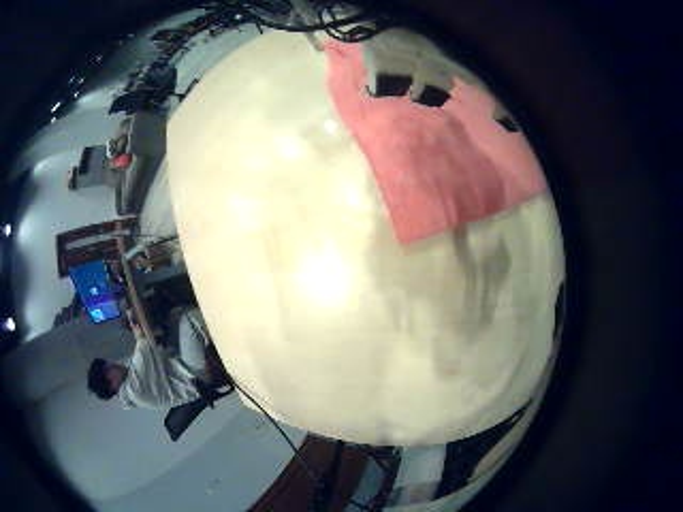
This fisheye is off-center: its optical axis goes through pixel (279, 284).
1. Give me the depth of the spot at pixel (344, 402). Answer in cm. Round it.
Roughly 18 cm from the viewpoint.
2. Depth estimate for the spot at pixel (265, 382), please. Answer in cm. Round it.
Roughly 26 cm.
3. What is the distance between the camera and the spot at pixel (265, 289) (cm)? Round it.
It's roughly 19 cm from the lens.
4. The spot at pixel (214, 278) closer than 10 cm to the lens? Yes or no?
no
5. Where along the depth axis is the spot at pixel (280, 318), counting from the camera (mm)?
I'd estimate 194 mm.
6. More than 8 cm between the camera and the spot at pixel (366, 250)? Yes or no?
yes
